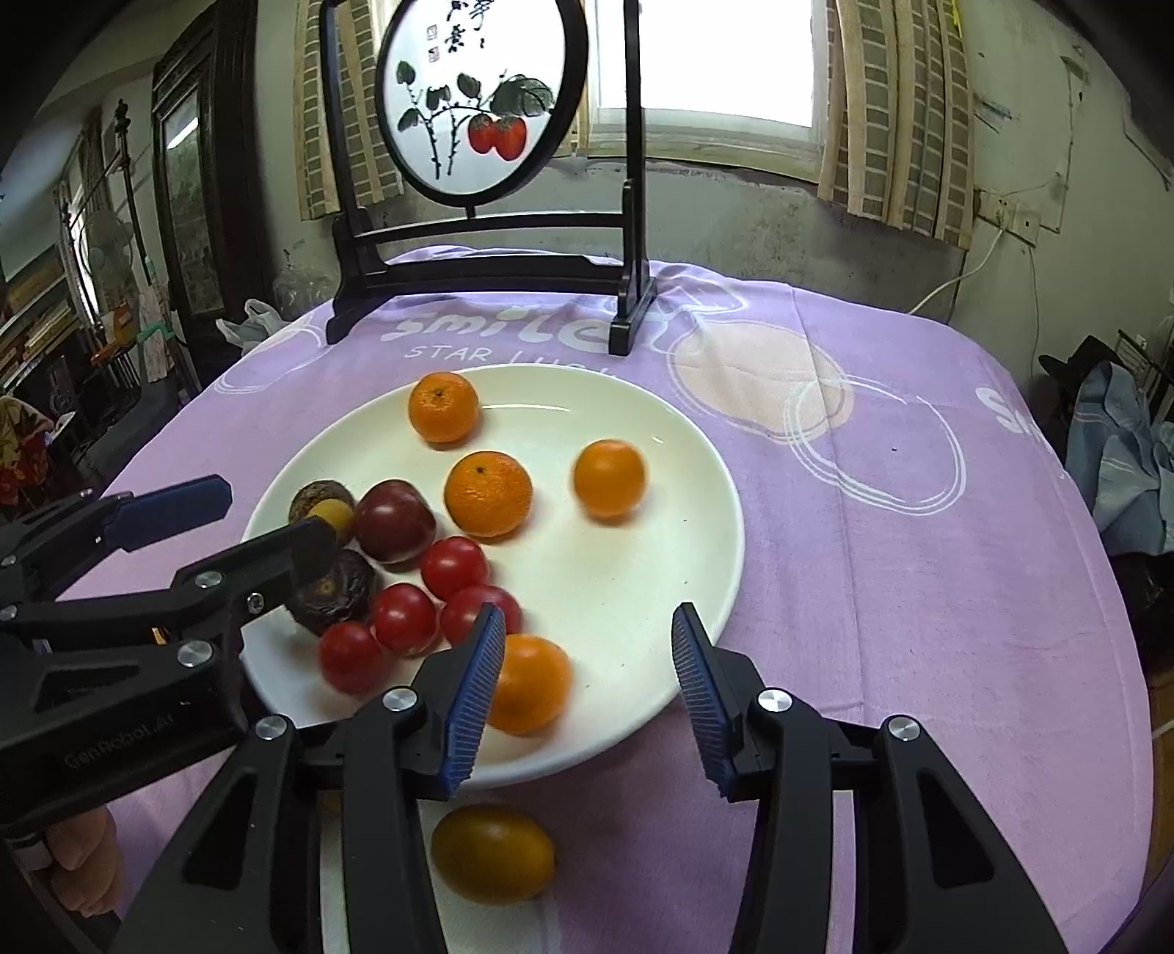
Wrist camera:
The small orange at [610, 479]: how wide in centimetres? Return JSON. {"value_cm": 3.6}
Depth estimate for the small orange at [610, 479], please. (in centimetres) Return JSON. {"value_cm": 20.9}
